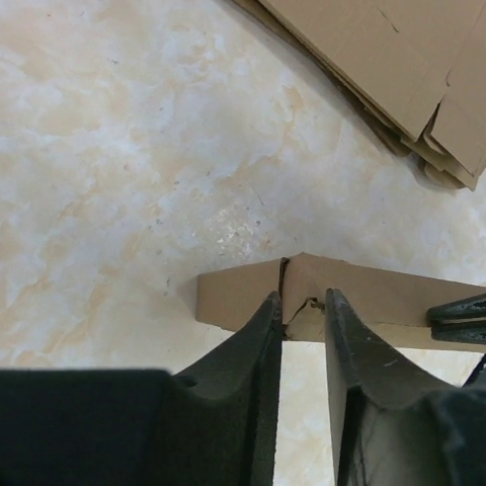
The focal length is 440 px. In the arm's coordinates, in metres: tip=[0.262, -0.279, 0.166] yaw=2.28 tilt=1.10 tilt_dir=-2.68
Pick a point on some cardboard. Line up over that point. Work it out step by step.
Cardboard: at (392, 298)
Going straight down, the gripper lands at: (295, 300)
Error right in the picture ≈ 0.040 m
Error up in the picture ≈ 0.002 m
Picture right, in the arm's axes = (cos(yaw), sin(yaw)) = (cos(2.28), sin(2.28)) = (-0.651, 0.759)
Picture up, in the arm's axes = (-sin(yaw), cos(yaw)) = (-0.759, -0.651)
Move = error right × picture right + error up × picture up = 0.040 × (-0.651, 0.759) + 0.002 × (-0.759, -0.651) = (-0.028, 0.029) m
New position = tip + move = (0.262, -0.279) + (-0.028, 0.029) = (0.234, -0.250) m
Length of the move = √((-0.028)² + 0.029²) = 0.040 m
Already lined up (within 0.02 m)? 0.040 ≥ 0.02, so no
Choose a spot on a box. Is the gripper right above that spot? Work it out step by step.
Box: at (433, 63)
Going straight down, the gripper lands at: (295, 300)
Error right in the picture ≈ 0.170 m
Error up in the picture ≈ 0.202 m
Picture right, in the arm's axes = (cos(yaw), sin(yaw)) = (cos(2.28), sin(2.28)) = (-0.651, 0.759)
Picture up, in the arm's axes = (-sin(yaw), cos(yaw)) = (-0.759, -0.651)
Move = error right × picture right + error up × picture up = 0.170 × (-0.651, 0.759) + 0.202 × (-0.759, -0.651) = (-0.264, -0.002) m
New position = tip + move = (0.262, -0.279) + (-0.264, -0.002) = (-0.002, -0.281) m
Length of the move = √((-0.264)² + (-0.002)²) = 0.264 m
Lined up (within 0.02 m)? 0.264 ≥ 0.02, so no
